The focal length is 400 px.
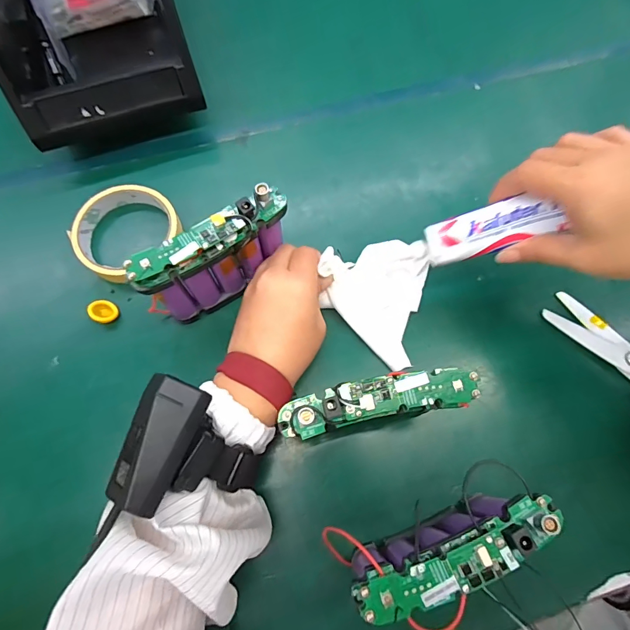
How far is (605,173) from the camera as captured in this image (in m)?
0.23

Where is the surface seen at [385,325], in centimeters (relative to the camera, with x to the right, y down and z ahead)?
(5.9, 0.9, 33.8)

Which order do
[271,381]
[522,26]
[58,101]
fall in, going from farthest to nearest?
[522,26] > [58,101] > [271,381]

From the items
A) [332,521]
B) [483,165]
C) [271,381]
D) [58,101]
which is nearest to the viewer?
[271,381]

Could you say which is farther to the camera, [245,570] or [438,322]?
[438,322]

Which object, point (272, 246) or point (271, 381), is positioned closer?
point (271, 381)

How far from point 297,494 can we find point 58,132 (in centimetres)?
36.8

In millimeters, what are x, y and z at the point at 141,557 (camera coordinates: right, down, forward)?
(-84, 118, 195)

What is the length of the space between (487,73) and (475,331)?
0.920 feet

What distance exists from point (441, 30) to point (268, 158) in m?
0.25

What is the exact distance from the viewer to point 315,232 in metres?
0.37

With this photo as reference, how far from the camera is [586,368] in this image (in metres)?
0.33

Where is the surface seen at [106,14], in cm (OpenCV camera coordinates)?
(-21.3, -30.7, 41.2)

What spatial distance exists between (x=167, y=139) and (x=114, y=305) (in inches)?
7.07

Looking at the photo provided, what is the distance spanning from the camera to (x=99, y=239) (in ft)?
1.20

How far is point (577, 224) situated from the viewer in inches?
9.57

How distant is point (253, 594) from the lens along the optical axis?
27.9 cm

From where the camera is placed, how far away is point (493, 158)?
0.40 metres

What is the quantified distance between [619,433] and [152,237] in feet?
1.39

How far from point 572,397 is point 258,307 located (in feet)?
0.85

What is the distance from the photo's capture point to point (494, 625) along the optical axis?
0.877 feet

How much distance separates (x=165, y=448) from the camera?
0.701ft

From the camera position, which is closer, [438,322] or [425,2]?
[438,322]
